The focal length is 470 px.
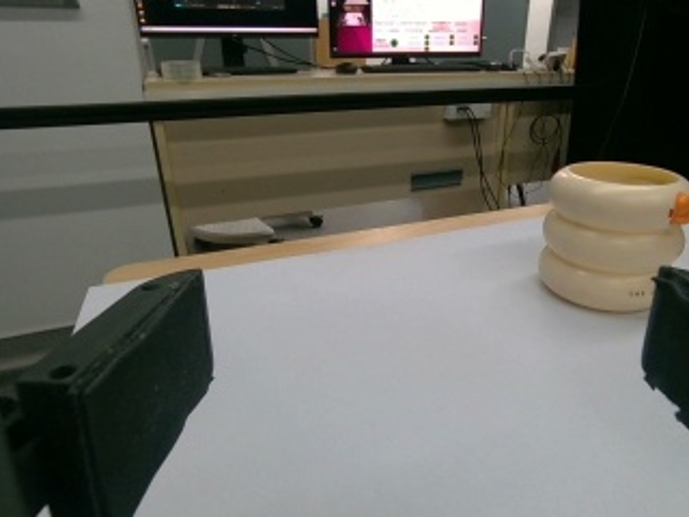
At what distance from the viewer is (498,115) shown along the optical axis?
1.634m

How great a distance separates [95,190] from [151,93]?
306 millimetres

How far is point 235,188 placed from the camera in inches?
58.58

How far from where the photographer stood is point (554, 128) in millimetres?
1726

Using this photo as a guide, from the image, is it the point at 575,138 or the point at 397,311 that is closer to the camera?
the point at 397,311

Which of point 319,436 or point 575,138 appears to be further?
point 575,138

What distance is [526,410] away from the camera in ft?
0.840

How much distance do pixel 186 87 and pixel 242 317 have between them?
3.640 ft

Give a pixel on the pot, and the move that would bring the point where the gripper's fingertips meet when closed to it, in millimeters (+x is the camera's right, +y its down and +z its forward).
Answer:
[614,240], offset (176, -20, 209)

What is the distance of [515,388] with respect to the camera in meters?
0.274

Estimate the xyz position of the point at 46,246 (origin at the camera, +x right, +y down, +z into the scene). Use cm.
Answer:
(-81.5, -3.2, 133.3)

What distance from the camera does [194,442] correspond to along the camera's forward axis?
0.247 m

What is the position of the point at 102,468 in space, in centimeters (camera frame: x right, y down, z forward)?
(-3.1, 2.7, 6.3)

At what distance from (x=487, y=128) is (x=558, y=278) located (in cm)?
141.7

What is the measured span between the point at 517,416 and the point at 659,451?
7.0 centimetres

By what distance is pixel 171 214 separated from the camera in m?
1.429

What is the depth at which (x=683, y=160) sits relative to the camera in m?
1.415

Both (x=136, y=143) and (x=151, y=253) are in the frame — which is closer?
(x=136, y=143)
